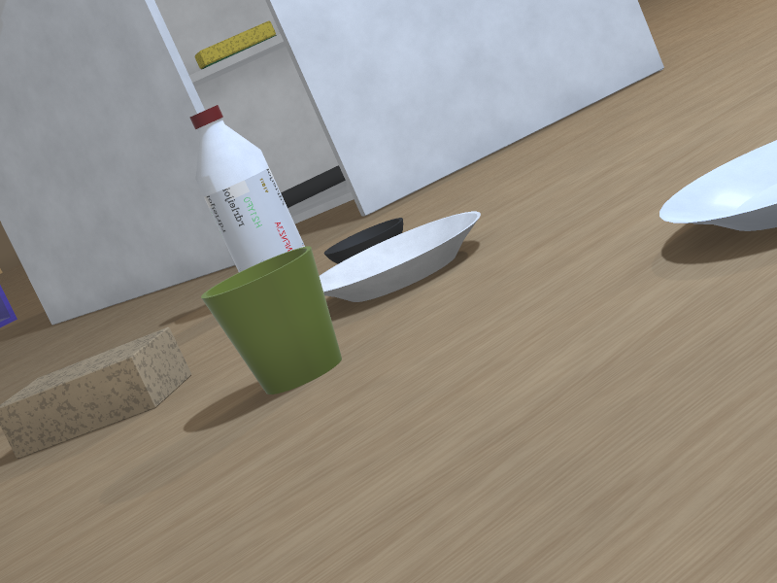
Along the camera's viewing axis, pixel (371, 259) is 3.8 feet out.
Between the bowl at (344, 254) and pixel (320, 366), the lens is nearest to pixel (320, 366).
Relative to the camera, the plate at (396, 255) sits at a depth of 3.7 feet.
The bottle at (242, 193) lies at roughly 4.2 feet from the camera.
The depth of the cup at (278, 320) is 2.8 feet.
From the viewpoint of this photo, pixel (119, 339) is 4.8 feet away.
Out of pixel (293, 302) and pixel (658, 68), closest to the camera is pixel (293, 302).
